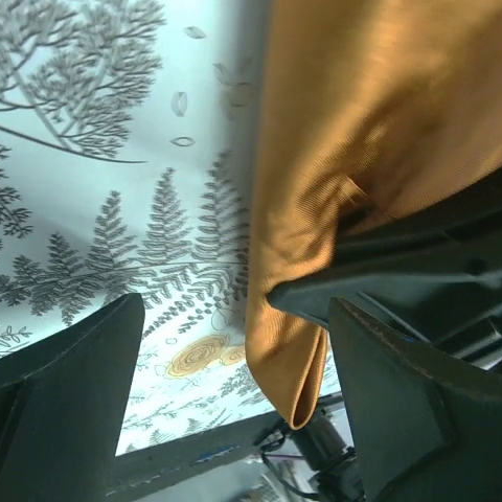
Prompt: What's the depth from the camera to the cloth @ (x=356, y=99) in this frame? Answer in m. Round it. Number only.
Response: 0.12

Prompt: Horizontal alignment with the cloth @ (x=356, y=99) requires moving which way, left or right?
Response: right

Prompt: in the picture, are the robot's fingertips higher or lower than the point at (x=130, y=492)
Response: higher

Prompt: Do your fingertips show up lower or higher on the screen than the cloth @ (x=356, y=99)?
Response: lower

